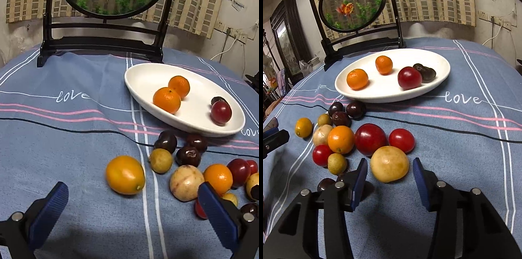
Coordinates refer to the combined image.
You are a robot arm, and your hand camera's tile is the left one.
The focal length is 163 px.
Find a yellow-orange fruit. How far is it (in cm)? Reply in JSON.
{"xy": [124, 174], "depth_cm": 14.5}
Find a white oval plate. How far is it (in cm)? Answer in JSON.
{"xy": [146, 81], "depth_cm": 33.2}
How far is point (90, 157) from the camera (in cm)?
18.5
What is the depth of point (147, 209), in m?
0.154
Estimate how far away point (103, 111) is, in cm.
24.7
